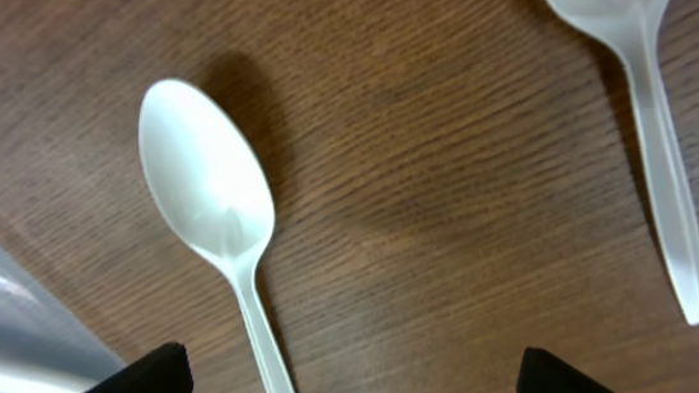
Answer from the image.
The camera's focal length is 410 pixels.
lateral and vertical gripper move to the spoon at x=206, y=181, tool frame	left: 2 inches, then up: 1 inch
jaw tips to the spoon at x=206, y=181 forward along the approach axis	2 inches
